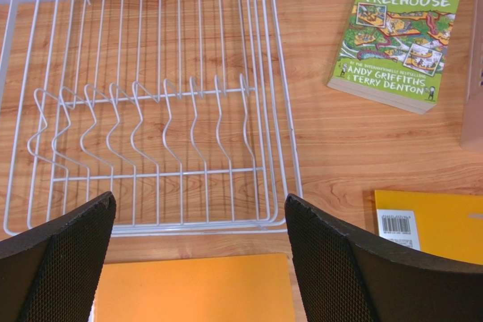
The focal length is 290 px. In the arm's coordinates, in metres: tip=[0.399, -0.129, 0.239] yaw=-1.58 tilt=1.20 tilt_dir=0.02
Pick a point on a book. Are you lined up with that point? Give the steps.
Book: pixel (394, 47)
Going straight down, the gripper lands at: (213, 235)
Gap right in the picture ≈ 0.247 m
Gap up in the picture ≈ 0.246 m
Picture right, in the arm's axes = (cos(yaw), sin(yaw)) = (cos(-1.58), sin(-1.58)) = (-0.009, -1.000)
Picture up, in the arm's axes = (-sin(yaw), cos(yaw)) = (1.000, -0.009)
Move = gap right × picture right + gap up × picture up = 0.247 × (-0.009, -1.000) + 0.246 × (1.000, -0.009) = (0.244, -0.249) m
New position = tip + move = (0.399, -0.129) + (0.244, -0.249) = (0.643, -0.378) m
Distance to move = √(0.244² + (-0.249)²) = 0.349 m
Lined up (within 0.02 m)? 0.349 ≥ 0.02, so no
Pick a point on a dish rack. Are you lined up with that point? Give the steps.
Dish rack: pixel (132, 134)
Going straight down, the gripper lands at: (213, 235)
Gap right in the picture ≈ -0.112 m
Gap up in the picture ≈ 0.136 m
Picture right, in the arm's axes = (cos(yaw), sin(yaw)) = (cos(-1.58), sin(-1.58)) = (-0.009, -1.000)
Picture up, in the arm's axes = (-sin(yaw), cos(yaw)) = (1.000, -0.009)
Move = gap right × picture right + gap up × picture up = -0.112 × (-0.009, -1.000) + 0.136 × (1.000, -0.009) = (0.137, 0.111) m
New position = tip + move = (0.399, -0.129) + (0.137, 0.111) = (0.536, -0.018) m
Distance to move = √(0.137² + 0.111²) = 0.176 m
Lined up (within 0.02 m)? 0.176 ≥ 0.02, so no
